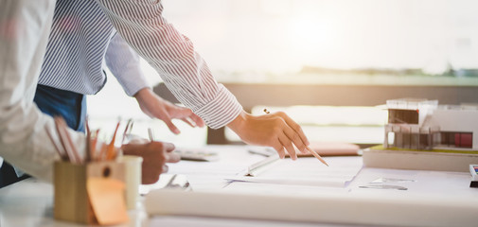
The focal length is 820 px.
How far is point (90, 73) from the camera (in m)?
1.946
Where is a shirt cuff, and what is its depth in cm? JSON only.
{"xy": [220, 109], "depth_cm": 177.0}
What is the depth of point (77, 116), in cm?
200.6
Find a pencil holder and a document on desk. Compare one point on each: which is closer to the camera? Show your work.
Pencil holder: at (81, 193), depth ≈ 132.4 cm
Document on desk: at (307, 172), depth ≈ 184.5 cm
Comparison: 132.4 < 184.5
Closer: pencil holder
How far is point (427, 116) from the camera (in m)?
1.999
